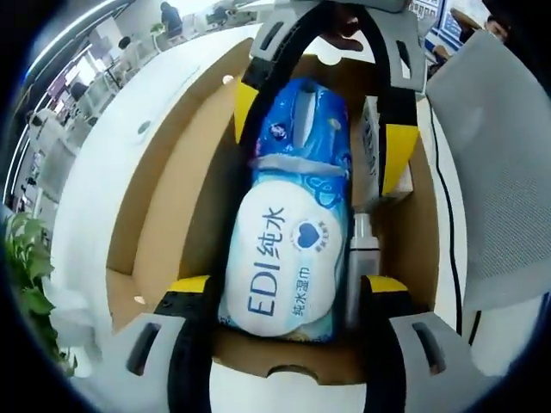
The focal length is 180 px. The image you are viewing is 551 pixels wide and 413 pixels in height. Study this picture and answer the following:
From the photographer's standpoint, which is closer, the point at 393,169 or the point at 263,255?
the point at 393,169

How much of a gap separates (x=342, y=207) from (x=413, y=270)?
7.5 cm

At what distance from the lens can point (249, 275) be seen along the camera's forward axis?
0.112 m

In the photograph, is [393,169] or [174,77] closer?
[393,169]

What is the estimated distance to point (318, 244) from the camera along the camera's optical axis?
11.4cm

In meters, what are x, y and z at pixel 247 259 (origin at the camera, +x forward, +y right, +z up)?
(0.116, -0.024, -0.039)

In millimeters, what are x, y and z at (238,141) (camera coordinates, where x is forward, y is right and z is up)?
(134, -36, 46)

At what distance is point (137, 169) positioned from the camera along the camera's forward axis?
0.179m

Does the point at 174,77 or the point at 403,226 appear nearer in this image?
the point at 403,226

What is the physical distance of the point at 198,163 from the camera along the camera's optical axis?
12.8 centimetres

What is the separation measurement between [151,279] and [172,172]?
0.122 metres

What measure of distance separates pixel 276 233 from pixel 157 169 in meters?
0.199

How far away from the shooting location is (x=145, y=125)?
0.293m

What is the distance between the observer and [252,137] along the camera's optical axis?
6.45 inches

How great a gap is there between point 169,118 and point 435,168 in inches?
15.65

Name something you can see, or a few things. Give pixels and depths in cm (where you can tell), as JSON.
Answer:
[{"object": "white bench", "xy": [103, 155]}, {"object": "slim carton", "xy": [372, 146], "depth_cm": 15.4}, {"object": "box", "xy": [164, 216], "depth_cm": 13.5}, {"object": "small bottle", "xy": [360, 268], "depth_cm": 13.4}, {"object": "blue tissue pack", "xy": [300, 120], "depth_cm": 16.1}, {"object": "wipes", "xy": [287, 258], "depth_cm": 11.3}]

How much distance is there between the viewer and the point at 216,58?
375 millimetres

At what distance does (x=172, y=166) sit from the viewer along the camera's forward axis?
0.194 m
